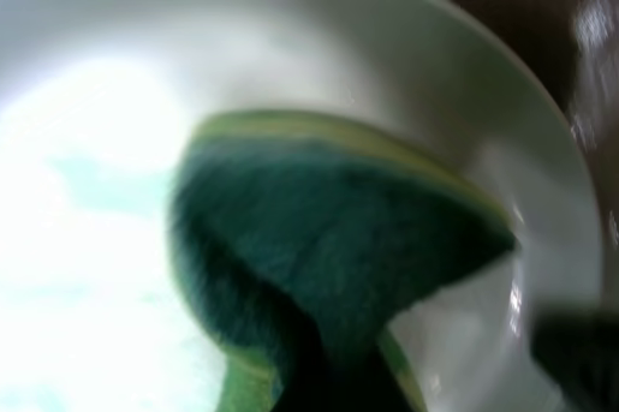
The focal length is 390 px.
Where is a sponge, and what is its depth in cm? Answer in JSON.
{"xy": [290, 220], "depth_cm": 11.2}
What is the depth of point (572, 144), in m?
0.115
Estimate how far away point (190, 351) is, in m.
0.114
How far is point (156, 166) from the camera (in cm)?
9.7
